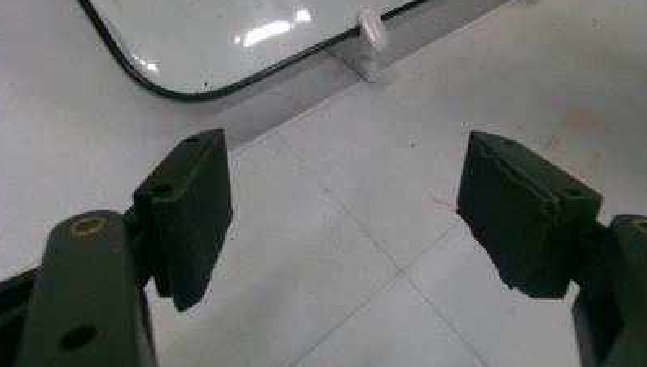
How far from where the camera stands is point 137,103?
0.190m

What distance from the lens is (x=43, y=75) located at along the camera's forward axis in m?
0.195

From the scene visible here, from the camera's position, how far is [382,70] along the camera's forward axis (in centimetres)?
21.8

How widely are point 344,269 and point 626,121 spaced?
19.9cm

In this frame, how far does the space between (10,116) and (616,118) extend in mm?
338

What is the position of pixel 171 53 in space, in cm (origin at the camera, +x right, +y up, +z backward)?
(-6.2, 5.4, -14.6)

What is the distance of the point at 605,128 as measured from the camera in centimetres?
20.7

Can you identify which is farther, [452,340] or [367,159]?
[367,159]

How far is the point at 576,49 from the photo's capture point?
9.64 inches

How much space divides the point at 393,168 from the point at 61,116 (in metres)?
0.173

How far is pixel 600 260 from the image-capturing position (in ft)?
0.234

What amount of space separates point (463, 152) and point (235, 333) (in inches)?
5.61

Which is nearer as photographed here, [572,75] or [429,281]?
[429,281]

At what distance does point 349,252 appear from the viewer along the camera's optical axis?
0.505 ft

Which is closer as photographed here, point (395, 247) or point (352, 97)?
point (395, 247)

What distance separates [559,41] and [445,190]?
0.166 metres

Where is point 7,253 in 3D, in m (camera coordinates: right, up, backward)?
(-0.128, -0.028, -0.142)

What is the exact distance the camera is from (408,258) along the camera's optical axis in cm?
15.4

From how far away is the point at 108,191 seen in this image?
0.525 ft

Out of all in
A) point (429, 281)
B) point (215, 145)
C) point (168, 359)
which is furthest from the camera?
point (429, 281)

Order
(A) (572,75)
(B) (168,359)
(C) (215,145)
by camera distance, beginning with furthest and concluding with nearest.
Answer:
(A) (572,75)
(B) (168,359)
(C) (215,145)

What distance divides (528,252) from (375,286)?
0.247ft

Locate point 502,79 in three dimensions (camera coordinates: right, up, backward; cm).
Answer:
(11.3, 6.6, -22.3)
